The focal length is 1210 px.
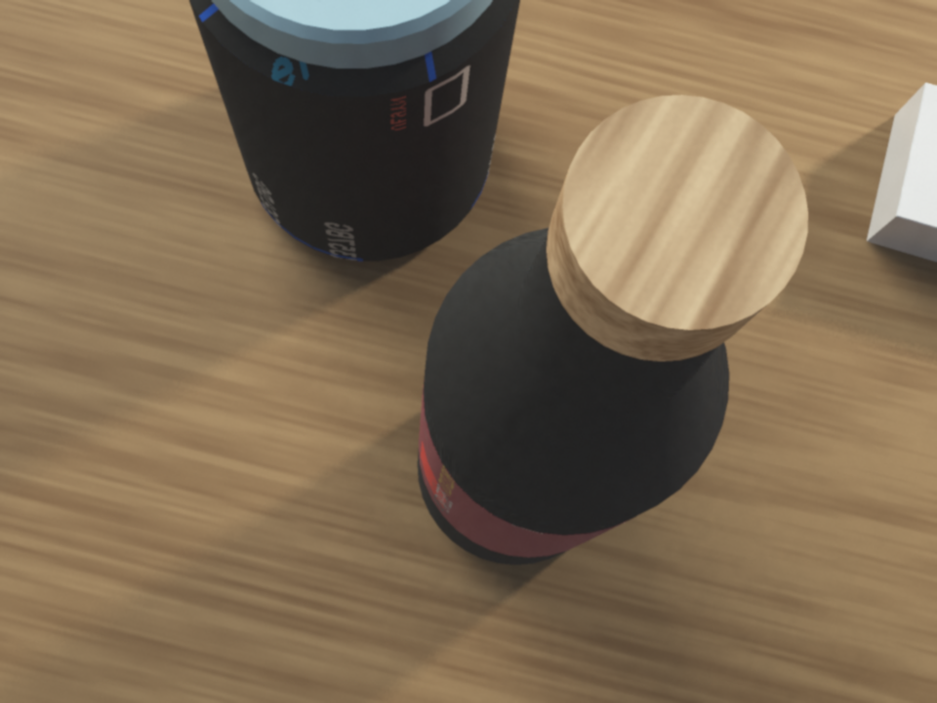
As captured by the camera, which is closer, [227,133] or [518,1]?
[518,1]

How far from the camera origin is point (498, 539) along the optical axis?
0.956ft

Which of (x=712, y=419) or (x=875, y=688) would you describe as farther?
(x=875, y=688)

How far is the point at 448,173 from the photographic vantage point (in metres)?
0.326

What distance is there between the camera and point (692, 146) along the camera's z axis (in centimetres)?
14.8

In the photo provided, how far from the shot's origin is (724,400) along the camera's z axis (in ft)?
0.762

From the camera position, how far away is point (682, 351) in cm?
15.4

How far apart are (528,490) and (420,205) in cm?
13.6

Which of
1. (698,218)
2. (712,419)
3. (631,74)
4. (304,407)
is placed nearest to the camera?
(698,218)

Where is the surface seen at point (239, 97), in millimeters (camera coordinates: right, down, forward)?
(-54, -60, 287)

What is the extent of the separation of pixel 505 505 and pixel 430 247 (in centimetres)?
16.8

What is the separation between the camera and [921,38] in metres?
0.412

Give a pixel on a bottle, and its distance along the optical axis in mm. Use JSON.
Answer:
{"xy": [606, 332], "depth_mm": 154}

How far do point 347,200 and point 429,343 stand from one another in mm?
100

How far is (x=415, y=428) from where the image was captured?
14.65 inches

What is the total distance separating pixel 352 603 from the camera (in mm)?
359

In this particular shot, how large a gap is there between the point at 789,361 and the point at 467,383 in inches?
7.67

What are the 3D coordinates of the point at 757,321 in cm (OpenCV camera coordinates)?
(9.2, -0.9, 38.6)
